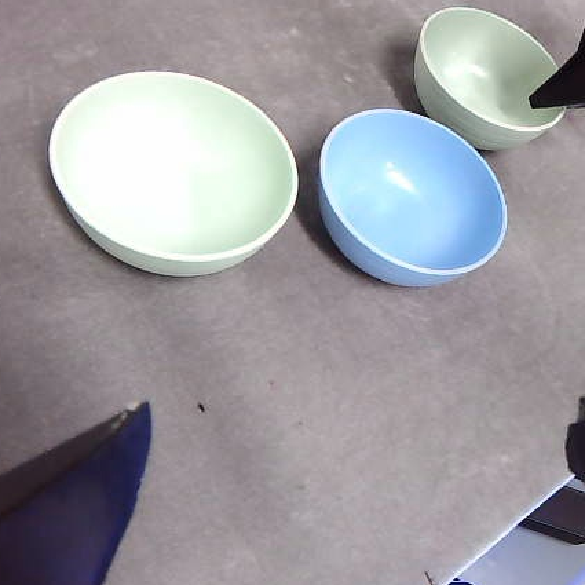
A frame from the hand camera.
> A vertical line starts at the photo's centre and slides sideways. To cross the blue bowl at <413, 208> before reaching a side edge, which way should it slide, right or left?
right
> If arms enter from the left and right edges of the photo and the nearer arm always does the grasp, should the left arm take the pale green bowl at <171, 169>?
yes
